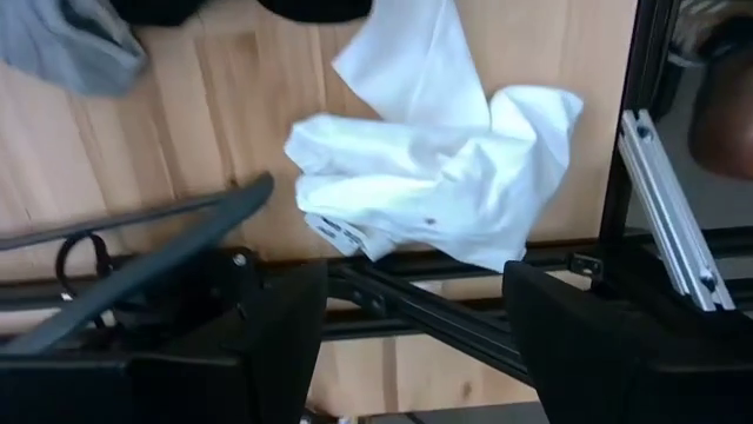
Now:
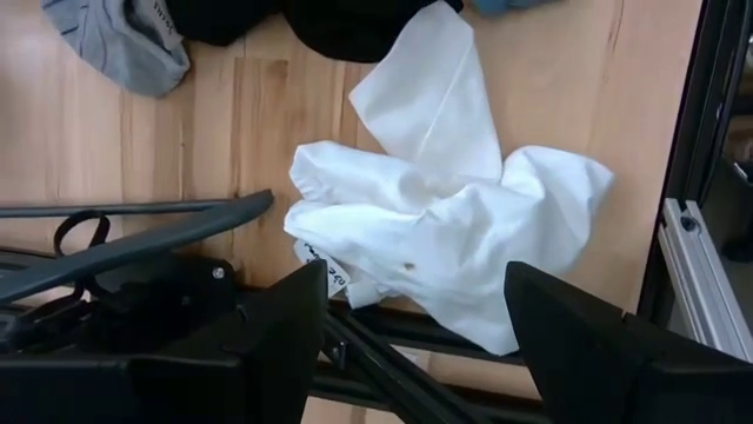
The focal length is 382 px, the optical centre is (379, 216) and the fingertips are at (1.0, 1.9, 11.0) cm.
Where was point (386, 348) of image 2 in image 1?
[411, 288]
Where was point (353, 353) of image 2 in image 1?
[392, 303]
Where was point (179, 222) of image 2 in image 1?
[185, 229]
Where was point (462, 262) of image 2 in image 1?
[478, 210]
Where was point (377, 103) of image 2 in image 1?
[363, 69]
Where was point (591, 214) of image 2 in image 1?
[569, 140]
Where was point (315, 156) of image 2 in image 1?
[315, 133]
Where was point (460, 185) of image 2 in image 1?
[460, 139]
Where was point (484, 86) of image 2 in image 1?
[463, 34]
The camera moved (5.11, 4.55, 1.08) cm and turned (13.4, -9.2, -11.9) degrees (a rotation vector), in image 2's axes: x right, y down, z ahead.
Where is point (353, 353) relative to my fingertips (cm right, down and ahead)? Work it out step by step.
Same point in image 1: (392, 303)
Lens distortion: small
Without the rotation = (392, 303) rotated by (-13.4, 9.2, 11.9) degrees = (428, 414)
Shift in x = 428 - 353 = 75 px
Pixels from centre = 428 - 379 = 49 px
Depth = (focal length × move right - pixels from centre × move ahead) / shift = (382 × 5.11 - 49 × 1.08) / 75 = (1952.02 - 52.92) / 75 = 1899.1 / 75 = 25.3 cm
Right of the camera = (x - centre x) × depth / focal length = (353 - 379) × 25.3 / 382 = -1.7 cm
Down from the camera = (y - centre y) × depth / focal length = (353 - 216) × 25.3 / 382 = 9.1 cm
From the fingertips = (right, down, depth) - fingertips = (-1.7, 9.1, 25.3) - (1.0, 1.9, 11.0) = (-2.7, 7.2, 14.3) cm
Between the fingers? no
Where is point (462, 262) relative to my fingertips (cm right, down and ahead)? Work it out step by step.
Same point in image 1: (478, 210)
Lens distortion: small
Without the rotation = (478, 210) rotated by (-13.4, 9.2, 11.9) degrees = (540, 332)
Shift in x = 540 - 462 = 78 px
Pixels from centre = 540 - 379 = 161 px
Depth = (focal length × move right - pixels from centre × move ahead) / shift = (382 × 5.11 - 161 × 1.08) / 78 = (1952.02 - 173.88) / 78 = 1778.14 / 78 = 22.8 cm
Right of the camera = (x - centre x) × depth / focal length = (462 - 379) × 22.8 / 382 = 5.0 cm
Down from the camera = (y - centre y) × depth / focal length = (262 - 216) × 22.8 / 382 = 2.7 cm
From the fingertips = (right, down, depth) - fingertips = (5.0, 2.7, 22.8) - (1.0, 1.9, 11.0) = (4.0, 0.8, 11.8) cm
Between the fingers? no
